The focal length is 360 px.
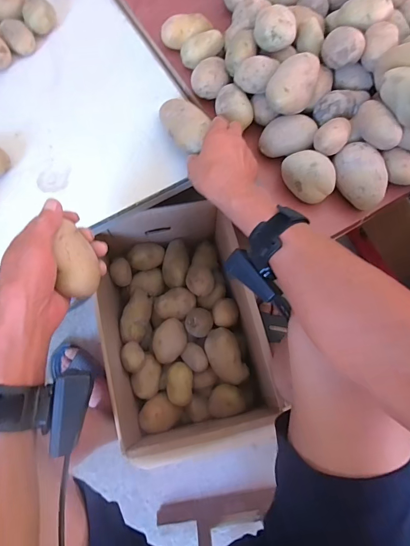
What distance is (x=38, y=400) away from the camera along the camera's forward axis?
0.320 metres

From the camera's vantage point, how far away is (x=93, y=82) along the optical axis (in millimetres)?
598

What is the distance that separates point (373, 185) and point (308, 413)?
0.293 metres

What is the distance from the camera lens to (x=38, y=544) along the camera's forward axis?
315 mm

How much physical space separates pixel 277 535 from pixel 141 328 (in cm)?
42.2

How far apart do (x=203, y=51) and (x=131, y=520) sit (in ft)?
2.921

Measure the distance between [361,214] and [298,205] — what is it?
86 mm

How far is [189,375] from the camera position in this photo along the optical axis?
0.717 meters

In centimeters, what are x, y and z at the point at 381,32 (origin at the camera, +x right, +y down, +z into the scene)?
(24.7, -33.7, 48.6)

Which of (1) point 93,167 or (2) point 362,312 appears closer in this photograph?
(2) point 362,312

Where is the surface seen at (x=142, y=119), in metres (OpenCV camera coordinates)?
(-0.102, -0.252, 0.566)

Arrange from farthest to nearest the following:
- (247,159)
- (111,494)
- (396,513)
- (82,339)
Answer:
(82,339)
(111,494)
(247,159)
(396,513)

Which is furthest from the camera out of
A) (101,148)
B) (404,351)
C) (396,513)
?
(101,148)

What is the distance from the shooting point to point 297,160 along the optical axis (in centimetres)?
46.6

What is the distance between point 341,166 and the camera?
0.473 metres

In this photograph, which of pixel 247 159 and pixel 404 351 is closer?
pixel 404 351

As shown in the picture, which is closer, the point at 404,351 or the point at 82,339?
the point at 404,351

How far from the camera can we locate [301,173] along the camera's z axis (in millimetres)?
468

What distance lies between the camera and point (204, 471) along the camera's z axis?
78.0 centimetres

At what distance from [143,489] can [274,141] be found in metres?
0.740

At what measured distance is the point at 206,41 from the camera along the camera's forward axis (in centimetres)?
53.1

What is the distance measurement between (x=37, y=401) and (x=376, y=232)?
0.686m

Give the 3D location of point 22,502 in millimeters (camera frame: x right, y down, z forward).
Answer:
(-147, 184, 295)
